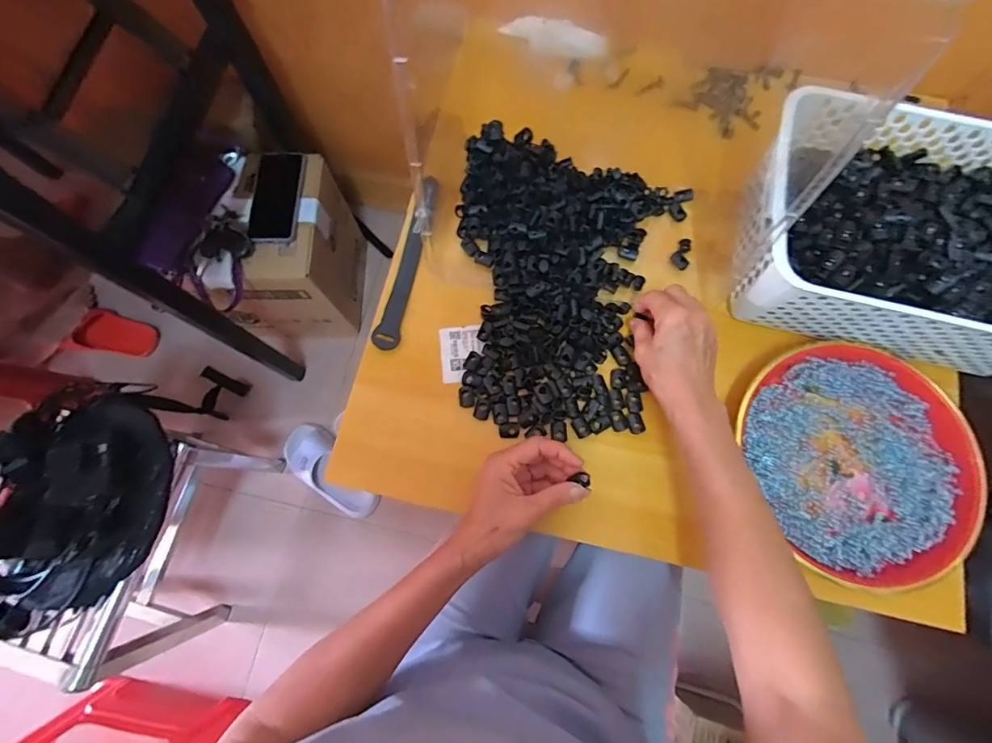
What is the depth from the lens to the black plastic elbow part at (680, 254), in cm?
48.6
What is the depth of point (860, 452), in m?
0.411
